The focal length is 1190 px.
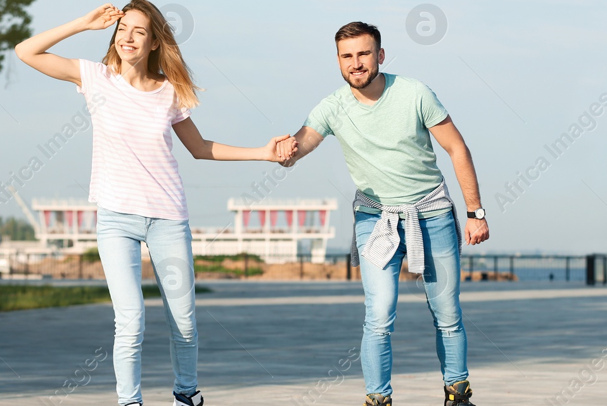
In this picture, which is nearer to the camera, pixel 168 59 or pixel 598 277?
pixel 168 59

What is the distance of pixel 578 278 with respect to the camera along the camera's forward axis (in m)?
56.7

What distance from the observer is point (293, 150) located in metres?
5.75

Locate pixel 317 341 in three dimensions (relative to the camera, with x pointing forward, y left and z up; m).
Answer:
(13.39, -0.15, -1.55)

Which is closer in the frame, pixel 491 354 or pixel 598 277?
pixel 491 354

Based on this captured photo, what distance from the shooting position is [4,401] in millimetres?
7950

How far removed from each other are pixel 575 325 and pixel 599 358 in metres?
5.11

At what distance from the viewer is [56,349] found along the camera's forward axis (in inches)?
479

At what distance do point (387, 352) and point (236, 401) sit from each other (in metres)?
2.40

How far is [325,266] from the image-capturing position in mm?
56122

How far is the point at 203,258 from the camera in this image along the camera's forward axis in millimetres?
76082

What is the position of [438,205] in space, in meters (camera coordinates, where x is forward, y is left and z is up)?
(5.86, -0.67, -0.01)

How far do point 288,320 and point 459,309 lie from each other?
11874mm

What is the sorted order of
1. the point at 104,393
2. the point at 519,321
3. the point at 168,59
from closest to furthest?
the point at 168,59 → the point at 104,393 → the point at 519,321

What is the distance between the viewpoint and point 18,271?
64.4 metres

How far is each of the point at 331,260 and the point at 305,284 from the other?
75.7 feet

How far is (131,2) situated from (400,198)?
1.60 metres

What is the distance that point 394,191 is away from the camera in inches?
229

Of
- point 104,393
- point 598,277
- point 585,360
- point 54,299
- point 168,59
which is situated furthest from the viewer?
point 598,277

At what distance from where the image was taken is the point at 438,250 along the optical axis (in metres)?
5.87

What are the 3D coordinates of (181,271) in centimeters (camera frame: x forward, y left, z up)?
(531, 54, -30)

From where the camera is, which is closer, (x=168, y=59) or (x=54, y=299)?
(x=168, y=59)

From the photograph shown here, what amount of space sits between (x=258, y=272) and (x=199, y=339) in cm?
4724
